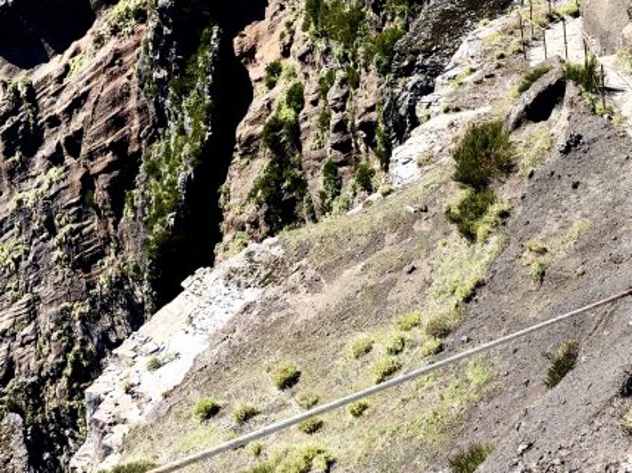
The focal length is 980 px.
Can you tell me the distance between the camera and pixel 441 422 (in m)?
11.1

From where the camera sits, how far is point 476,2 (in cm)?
2177

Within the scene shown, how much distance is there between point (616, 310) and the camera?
392 inches

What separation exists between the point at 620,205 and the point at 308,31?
2094 centimetres

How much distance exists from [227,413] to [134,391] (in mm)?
2802

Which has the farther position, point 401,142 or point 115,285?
point 115,285

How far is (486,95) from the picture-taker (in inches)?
747

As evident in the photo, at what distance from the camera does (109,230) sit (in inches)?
1650

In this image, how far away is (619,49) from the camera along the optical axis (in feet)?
54.4

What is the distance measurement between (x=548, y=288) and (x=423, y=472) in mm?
3130

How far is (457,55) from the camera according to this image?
20771mm

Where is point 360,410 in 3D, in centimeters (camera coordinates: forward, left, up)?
(1280, -58, -218)

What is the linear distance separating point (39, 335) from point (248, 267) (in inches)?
1059

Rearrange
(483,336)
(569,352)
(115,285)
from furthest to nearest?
(115,285), (483,336), (569,352)

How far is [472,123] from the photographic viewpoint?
18.1 metres

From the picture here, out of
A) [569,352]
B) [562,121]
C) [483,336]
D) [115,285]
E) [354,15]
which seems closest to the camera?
[569,352]

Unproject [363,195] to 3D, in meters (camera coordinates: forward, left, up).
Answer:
(23.93, -1.17, 1.02)

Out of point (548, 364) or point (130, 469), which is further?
point (130, 469)

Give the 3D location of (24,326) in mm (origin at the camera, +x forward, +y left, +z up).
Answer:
(44609, 12639, -3792)

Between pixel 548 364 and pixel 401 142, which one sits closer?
pixel 548 364

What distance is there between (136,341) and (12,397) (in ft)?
86.3

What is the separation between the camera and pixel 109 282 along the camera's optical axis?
40.6m

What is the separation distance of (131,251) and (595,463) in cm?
3350
